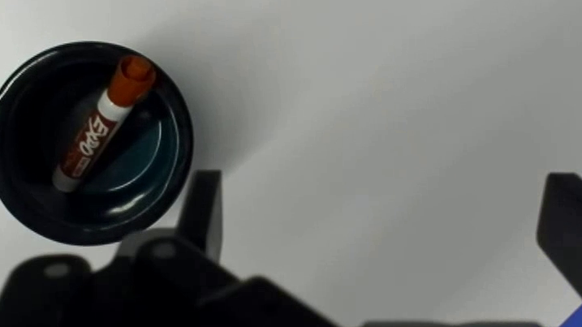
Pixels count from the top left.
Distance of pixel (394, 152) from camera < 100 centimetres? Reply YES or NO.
YES

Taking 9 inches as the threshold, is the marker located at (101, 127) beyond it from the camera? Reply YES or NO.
YES

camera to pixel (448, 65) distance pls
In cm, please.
44.9 centimetres or so.

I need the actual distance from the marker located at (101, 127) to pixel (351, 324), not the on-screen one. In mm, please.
Looks like 246 millimetres.

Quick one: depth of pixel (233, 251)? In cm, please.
Roughly 42.3 centimetres.

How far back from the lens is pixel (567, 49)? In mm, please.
Around 475 millimetres.

